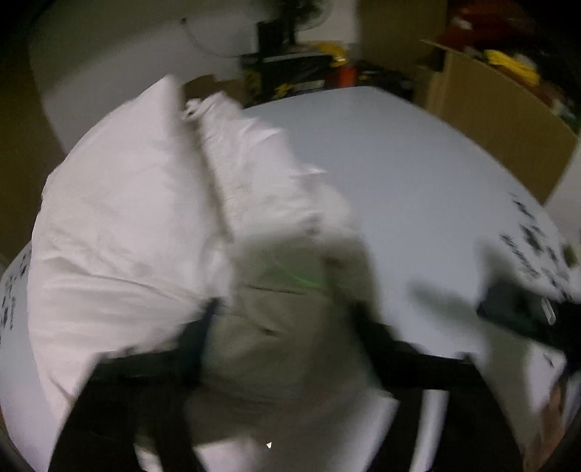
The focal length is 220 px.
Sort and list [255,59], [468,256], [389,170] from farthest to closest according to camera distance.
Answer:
[255,59] → [389,170] → [468,256]

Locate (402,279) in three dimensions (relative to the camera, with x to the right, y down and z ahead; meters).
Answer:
(0.094, 0.028, 0.165)

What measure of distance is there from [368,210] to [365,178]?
55mm

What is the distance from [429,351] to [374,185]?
189mm

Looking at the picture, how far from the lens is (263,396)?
4.30 inches

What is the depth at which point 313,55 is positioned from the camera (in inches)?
41.25

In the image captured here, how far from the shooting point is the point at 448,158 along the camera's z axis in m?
0.280

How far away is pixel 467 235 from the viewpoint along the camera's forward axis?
0.635 ft

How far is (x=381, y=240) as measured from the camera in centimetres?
19.2

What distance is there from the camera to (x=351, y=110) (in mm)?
406

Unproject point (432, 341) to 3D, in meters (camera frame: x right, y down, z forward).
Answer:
(0.111, 0.073, 0.133)

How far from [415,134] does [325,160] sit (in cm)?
22.8

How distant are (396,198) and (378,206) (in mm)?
31

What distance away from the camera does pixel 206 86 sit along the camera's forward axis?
1041mm

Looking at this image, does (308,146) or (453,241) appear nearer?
(453,241)

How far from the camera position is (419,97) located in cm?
107.5

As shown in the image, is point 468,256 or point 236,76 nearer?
point 468,256
